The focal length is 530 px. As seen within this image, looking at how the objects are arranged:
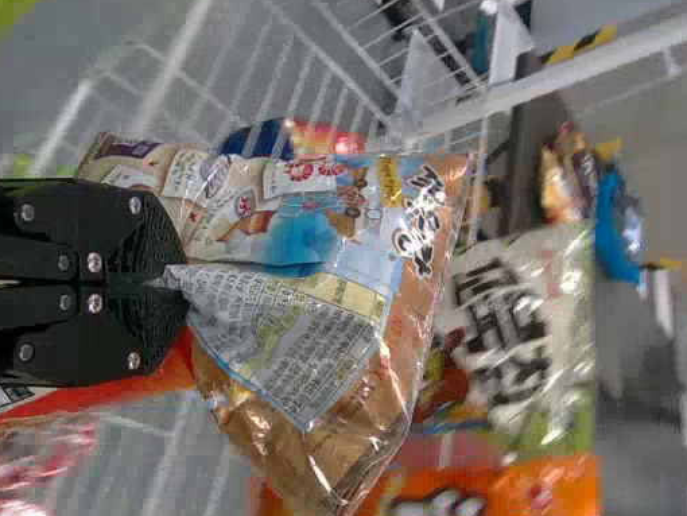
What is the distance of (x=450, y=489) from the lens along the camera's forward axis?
0.283m

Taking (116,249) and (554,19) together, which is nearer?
(116,249)

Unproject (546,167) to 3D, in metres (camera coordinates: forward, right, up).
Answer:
(1.270, 0.489, 0.218)

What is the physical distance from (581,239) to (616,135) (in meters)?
1.671

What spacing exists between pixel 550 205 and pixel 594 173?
29.4 cm

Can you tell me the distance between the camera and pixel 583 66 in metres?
0.455

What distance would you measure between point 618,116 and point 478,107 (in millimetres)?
1489

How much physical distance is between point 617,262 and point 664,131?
0.515 meters

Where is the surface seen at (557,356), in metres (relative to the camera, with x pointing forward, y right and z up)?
(0.322, 0.133, -0.061)

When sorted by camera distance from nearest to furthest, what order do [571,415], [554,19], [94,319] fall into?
[94,319], [571,415], [554,19]

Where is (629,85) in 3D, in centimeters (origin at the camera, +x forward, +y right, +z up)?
(170.5, 93.2, 56.3)

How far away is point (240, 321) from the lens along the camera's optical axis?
0.151 m

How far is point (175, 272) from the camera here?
15.5 cm

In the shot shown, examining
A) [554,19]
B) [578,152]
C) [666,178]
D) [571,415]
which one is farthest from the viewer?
[554,19]

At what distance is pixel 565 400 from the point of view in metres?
0.313

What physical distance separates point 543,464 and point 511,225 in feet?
3.063

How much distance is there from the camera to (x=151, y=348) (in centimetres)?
14.4

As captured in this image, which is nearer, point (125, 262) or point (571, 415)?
point (125, 262)

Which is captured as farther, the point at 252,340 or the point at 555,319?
the point at 555,319

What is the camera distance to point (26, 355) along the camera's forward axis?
108 millimetres

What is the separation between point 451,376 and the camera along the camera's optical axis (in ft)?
1.074

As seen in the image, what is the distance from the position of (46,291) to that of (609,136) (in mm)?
2004

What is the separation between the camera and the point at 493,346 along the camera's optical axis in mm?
329
